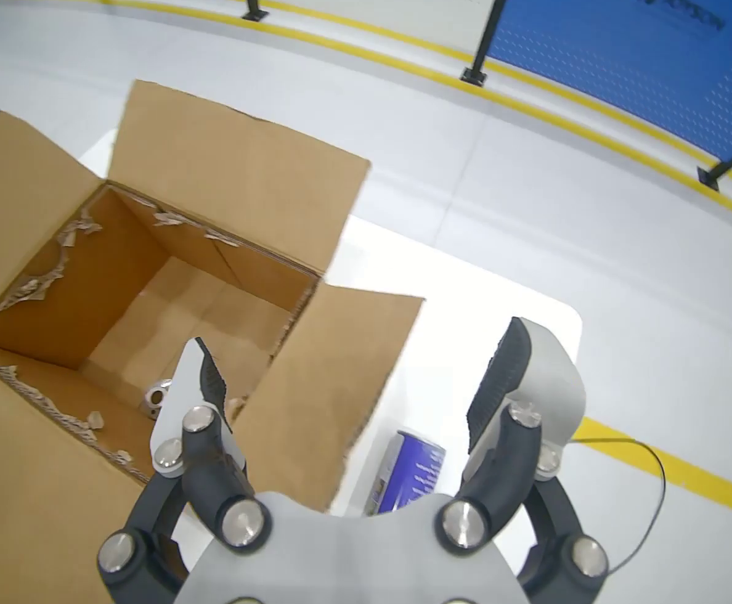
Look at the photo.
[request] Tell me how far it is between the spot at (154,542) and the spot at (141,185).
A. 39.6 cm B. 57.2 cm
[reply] A.
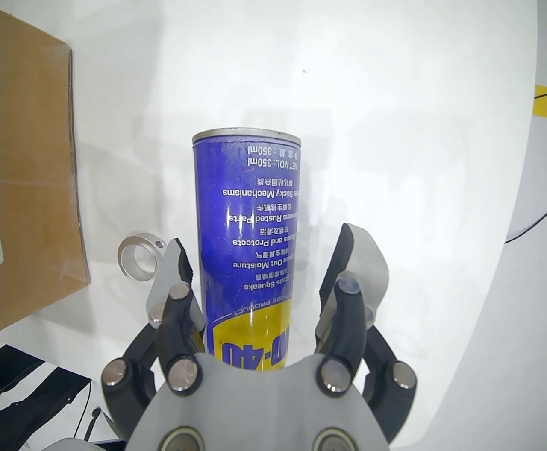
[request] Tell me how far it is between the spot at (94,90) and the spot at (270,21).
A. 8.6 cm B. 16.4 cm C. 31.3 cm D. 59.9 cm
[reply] B.
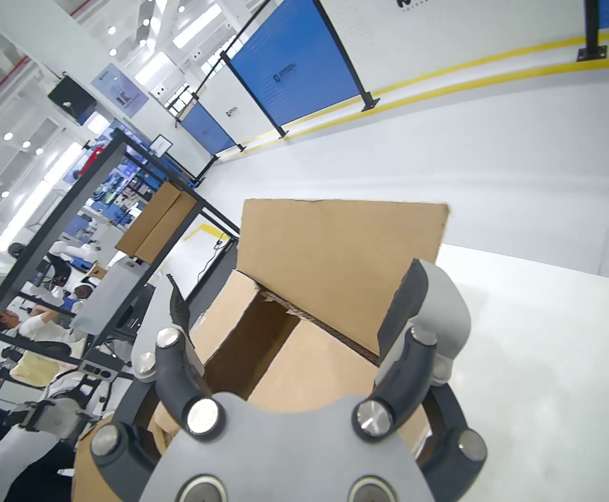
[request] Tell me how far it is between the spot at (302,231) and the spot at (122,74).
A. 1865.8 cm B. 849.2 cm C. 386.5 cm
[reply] C.
